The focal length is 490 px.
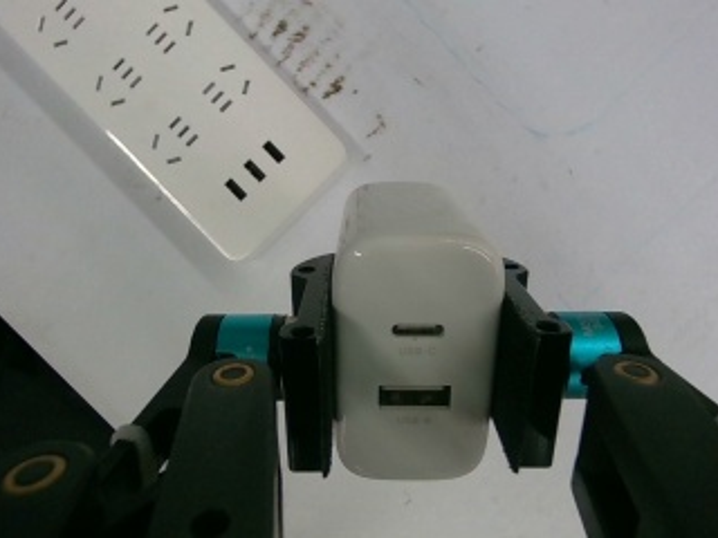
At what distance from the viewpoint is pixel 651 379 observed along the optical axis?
7.0 centimetres

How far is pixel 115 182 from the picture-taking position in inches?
11.21

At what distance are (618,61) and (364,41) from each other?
14.4 cm

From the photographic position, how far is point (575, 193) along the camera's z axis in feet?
0.925

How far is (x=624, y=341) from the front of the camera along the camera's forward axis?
3.40 inches

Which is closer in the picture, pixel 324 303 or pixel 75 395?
pixel 324 303

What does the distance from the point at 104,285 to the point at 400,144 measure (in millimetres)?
195

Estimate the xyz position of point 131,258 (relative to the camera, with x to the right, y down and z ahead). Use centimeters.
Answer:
(-13.6, -0.6, 28.9)

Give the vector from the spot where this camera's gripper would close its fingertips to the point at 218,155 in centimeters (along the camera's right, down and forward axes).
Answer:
(-8.1, -6.6, 14.2)

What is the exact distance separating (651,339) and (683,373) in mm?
28

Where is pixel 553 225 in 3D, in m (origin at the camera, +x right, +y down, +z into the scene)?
(0.112, -0.025, 0.283)

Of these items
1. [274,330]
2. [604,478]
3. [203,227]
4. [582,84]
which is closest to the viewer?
[604,478]

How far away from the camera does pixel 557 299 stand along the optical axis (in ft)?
0.940

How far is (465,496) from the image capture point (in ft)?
0.971

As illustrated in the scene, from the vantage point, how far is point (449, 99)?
27.9 cm

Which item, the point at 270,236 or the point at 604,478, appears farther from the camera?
the point at 270,236

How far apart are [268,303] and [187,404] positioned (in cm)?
22.7

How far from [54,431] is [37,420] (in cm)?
1.3

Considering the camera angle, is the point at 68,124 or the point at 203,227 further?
the point at 68,124

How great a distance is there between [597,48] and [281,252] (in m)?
0.215

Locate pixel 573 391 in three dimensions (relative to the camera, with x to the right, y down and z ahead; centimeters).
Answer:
(3.7, 2.1, 8.5)

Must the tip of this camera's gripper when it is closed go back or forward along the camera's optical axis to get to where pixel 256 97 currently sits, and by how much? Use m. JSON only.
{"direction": "forward", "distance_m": 0.140}

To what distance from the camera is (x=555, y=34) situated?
0.904 ft

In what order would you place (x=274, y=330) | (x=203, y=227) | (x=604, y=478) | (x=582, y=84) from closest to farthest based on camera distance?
(x=604, y=478), (x=274, y=330), (x=203, y=227), (x=582, y=84)

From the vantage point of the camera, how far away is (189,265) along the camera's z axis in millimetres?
288

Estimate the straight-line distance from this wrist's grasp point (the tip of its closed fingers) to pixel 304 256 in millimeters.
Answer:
179

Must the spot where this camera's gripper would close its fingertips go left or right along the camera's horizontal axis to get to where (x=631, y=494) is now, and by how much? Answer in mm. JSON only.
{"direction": "right", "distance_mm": 24}
